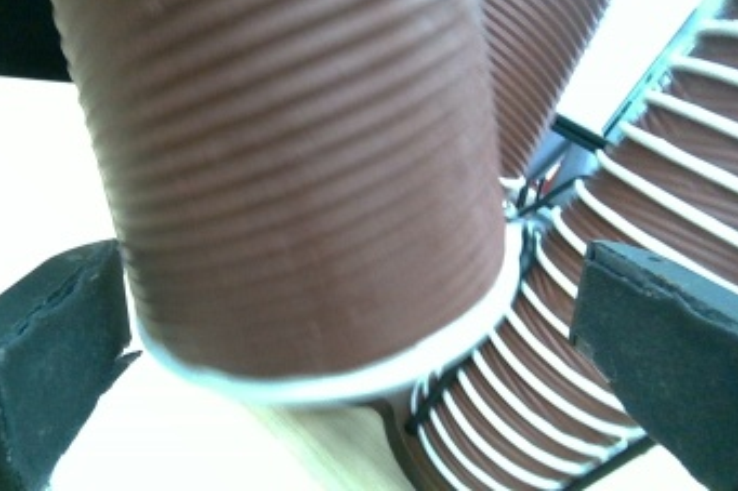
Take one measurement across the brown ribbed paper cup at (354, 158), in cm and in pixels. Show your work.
Real size ≈ 5.8 cm
Endpoints: (110, 202), (496, 134)
Apparent size = √((496 - 110)² + (202 - 134)²) = 392 px
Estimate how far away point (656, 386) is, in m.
0.085
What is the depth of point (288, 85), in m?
0.053
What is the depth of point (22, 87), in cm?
41.3
